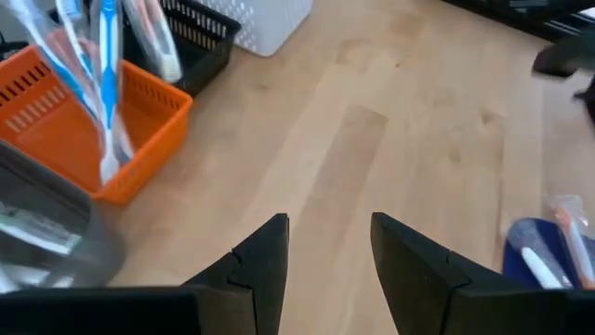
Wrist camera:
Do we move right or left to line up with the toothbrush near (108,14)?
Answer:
left
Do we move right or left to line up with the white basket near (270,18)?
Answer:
left
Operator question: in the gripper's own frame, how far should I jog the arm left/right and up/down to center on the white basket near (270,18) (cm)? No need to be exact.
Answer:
left 4, up 10
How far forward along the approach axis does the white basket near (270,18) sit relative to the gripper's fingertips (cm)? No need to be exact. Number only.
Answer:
26
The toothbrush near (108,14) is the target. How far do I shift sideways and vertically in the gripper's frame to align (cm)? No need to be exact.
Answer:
left 18, up 10
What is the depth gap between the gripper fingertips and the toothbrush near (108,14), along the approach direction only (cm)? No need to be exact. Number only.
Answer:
20
